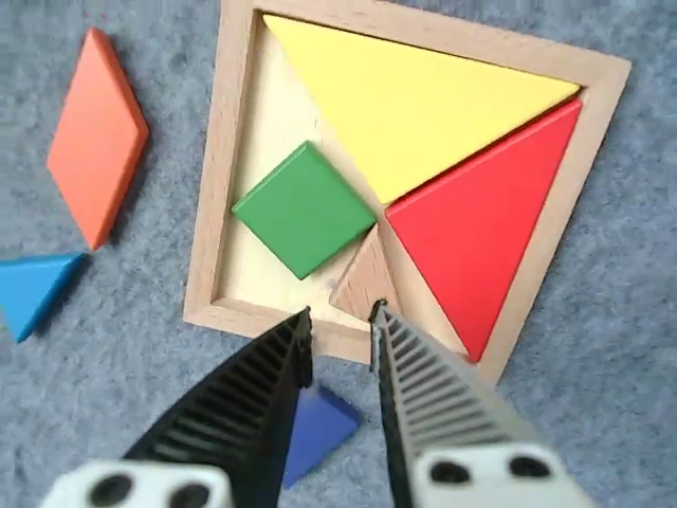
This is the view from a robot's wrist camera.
Operator: Any idea how far the large red triangle at (487, 229) is from the orange parallelogram at (96, 133)? I need it in centimeters. Answer in a sentence.
Robot: A string stretched from the large red triangle at (487, 229) to the orange parallelogram would measure 13.2 cm.
Operator: Tell me the distance from the camera to the large red triangle at (487, 229). I need it in centimeters. Answer in a sentence.
Robot: The large red triangle at (487, 229) sits 16.0 cm from the camera.
Operator: Length of the straight line joining the large yellow triangle at (413, 101) and the small brown triangle at (365, 283)? I need it in centimeters. Answer in a sentence.
Robot: Going straight from the large yellow triangle at (413, 101) to the small brown triangle at (365, 283) covers 6.0 cm.
Operator: Width across the green square, please. I need it in centimeters. Answer in a sentence.
Robot: Side to side, the width of the green square is about 3.5 cm.
